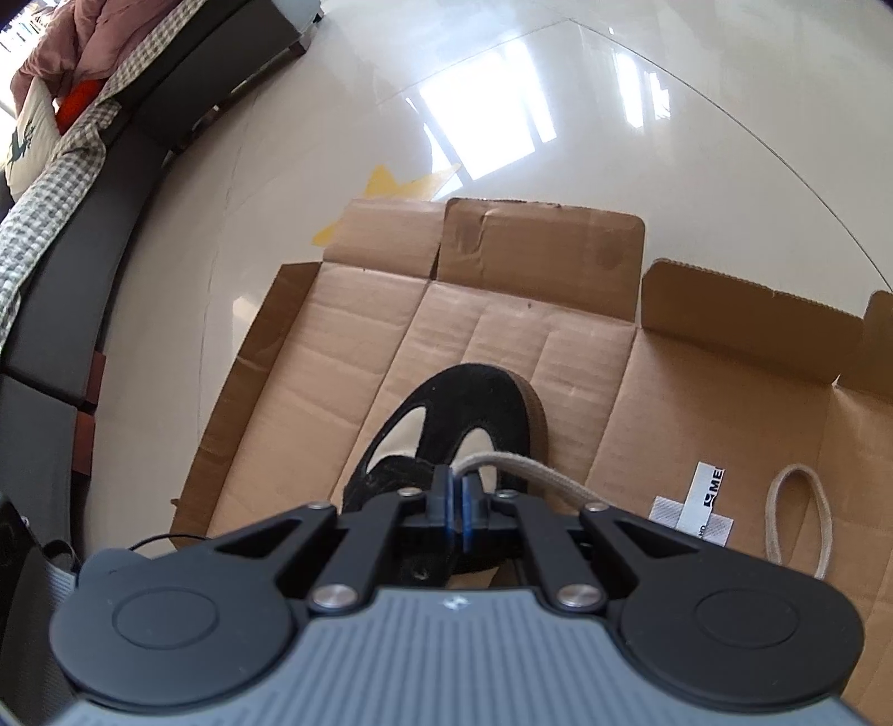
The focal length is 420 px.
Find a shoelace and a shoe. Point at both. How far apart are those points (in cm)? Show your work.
Shoelace: pixel (516, 464), depth ≈ 14.1 cm
Shoe: pixel (469, 409), depth ≈ 20.3 cm
Gap in the image plane ≈ 2.0 cm
Depth gap = 20.3 - 14.1 = 6.2 cm
Distance = sqrt(gap in the image plane^2 + depth gap^2) = sqrt(2.0^2 + 6.2^2) = 6.5 cm
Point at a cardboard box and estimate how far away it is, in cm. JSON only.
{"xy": [726, 374], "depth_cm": 19.6}
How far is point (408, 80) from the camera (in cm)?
47.0
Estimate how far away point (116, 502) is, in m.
0.42
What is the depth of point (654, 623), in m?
0.05
